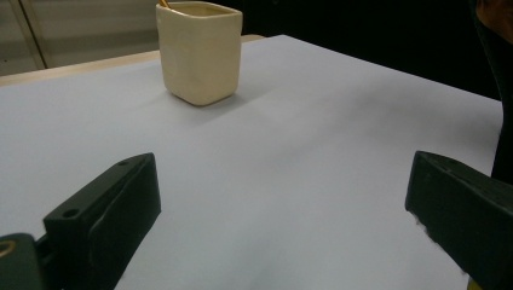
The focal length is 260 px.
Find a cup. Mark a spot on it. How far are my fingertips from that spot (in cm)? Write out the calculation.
Where the fingertips would meet: at (279, 162), depth ~ 11.4 cm
Cup: at (200, 25), depth ~ 27.8 cm
Forward = object depth - fingertip depth = 27.8 - 11.4 = 16.4 cm
Right of the fingertips ~ -7.0 cm
Down from the fingertips ~ -13.4 cm
Distance = sqrt(forward**2 + right**2 + down**2) = sqrt(16.4**2 + (-7.0)**2 + (-13.4)**2) = 22.3 cm
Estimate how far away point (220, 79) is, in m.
0.335
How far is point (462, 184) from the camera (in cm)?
6.7
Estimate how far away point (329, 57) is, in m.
0.579
